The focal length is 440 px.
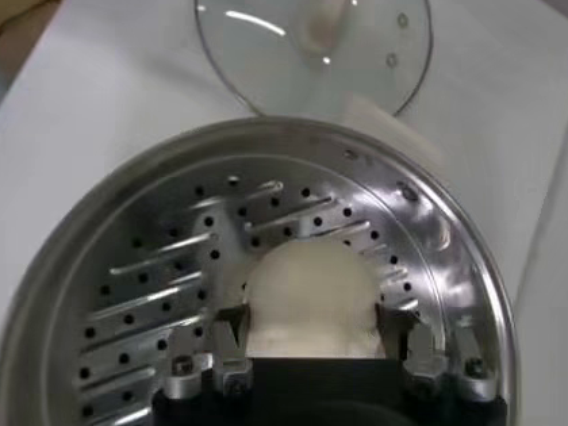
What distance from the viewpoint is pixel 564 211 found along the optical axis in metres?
0.532

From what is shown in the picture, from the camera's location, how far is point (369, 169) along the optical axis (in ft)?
0.972

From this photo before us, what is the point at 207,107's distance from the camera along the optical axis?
1.528 feet

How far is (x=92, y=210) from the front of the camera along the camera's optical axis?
0.258 metres

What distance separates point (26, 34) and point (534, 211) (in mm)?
1207

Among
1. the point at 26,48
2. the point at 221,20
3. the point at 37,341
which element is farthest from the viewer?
the point at 26,48

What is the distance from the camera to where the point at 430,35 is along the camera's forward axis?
53.5 centimetres

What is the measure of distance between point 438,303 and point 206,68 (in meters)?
0.330

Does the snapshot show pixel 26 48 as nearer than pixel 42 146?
No

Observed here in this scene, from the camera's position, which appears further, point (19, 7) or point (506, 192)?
point (19, 7)

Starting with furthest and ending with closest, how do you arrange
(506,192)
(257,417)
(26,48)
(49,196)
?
(26,48)
(506,192)
(49,196)
(257,417)

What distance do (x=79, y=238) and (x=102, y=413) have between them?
115 mm

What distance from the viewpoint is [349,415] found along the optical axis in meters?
0.132

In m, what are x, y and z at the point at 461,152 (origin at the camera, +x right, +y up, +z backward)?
(0.217, 0.074, -0.533)

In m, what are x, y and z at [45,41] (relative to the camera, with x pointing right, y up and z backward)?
(-0.236, 0.169, -0.439)

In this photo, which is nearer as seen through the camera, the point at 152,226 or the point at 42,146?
the point at 152,226

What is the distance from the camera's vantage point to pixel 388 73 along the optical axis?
51.6cm

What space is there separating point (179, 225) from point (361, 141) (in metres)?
0.135

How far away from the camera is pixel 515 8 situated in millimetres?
573

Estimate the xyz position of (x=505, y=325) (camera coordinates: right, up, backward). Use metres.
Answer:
(0.139, -0.071, -0.274)

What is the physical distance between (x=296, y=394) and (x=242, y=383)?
18mm

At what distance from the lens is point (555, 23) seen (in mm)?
587

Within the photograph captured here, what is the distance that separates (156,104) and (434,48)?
33.8 cm
